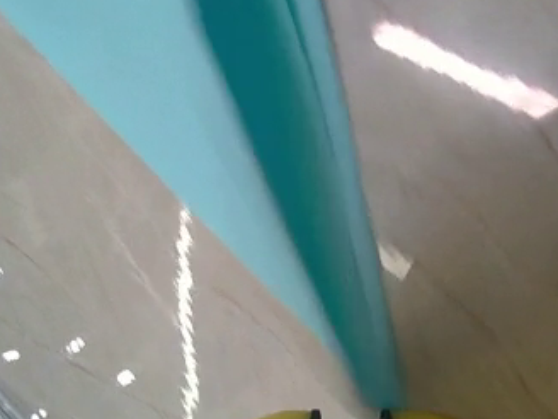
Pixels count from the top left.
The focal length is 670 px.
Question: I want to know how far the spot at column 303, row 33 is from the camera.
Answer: approximately 72 millimeters

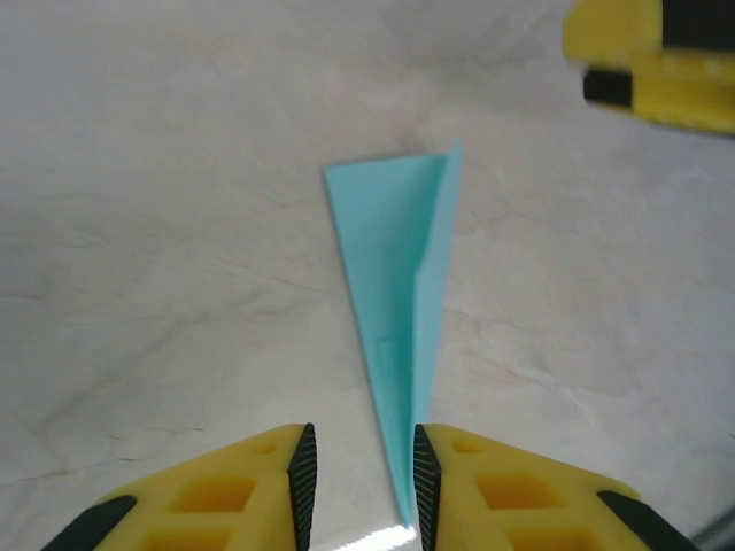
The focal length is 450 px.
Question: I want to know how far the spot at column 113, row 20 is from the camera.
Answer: approximately 219 millimeters

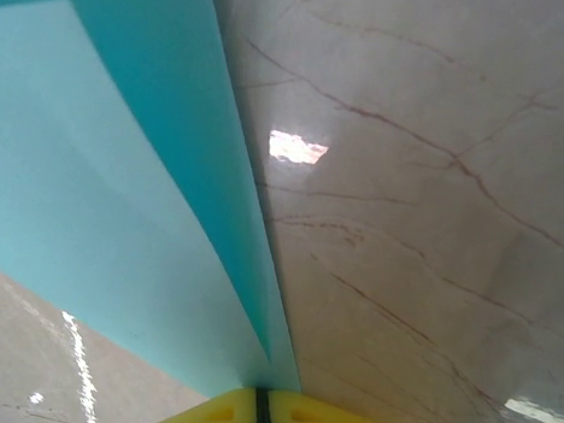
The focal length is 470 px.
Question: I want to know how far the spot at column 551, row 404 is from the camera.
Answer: approximately 65 millimeters

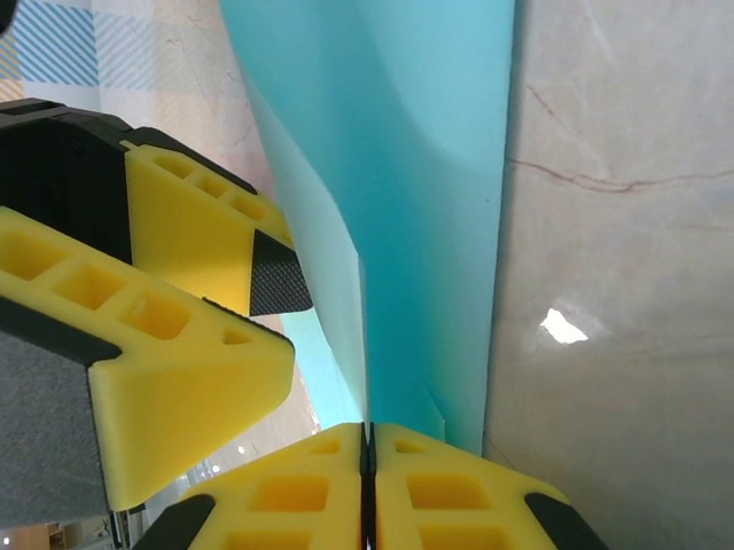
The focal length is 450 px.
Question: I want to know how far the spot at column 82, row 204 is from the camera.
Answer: approximately 125 millimeters

